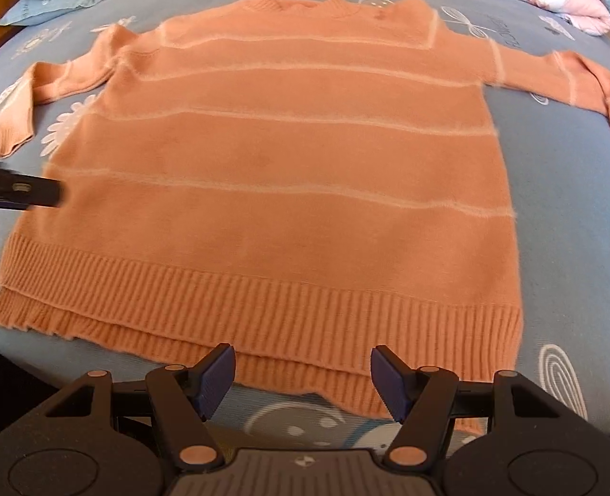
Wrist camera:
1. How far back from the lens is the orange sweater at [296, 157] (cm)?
28.6 cm
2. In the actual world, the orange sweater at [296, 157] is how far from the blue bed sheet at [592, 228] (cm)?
27.9 cm
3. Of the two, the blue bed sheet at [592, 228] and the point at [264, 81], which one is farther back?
the point at [264, 81]
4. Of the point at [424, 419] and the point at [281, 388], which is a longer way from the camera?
the point at [281, 388]
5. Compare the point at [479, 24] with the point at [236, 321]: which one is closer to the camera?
the point at [236, 321]
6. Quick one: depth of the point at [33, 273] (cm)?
24.5 cm
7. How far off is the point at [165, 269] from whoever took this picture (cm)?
24.1 cm
